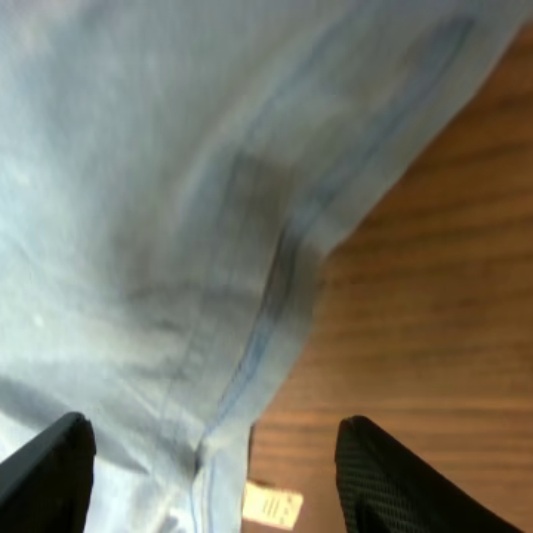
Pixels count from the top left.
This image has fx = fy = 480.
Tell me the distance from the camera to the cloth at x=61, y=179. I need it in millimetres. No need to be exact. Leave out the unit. 140
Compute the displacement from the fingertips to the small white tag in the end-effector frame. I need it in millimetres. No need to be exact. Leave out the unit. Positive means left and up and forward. (-24, -105, 70)
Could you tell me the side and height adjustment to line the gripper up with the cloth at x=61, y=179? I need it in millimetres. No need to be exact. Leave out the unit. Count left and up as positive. (45, 35)
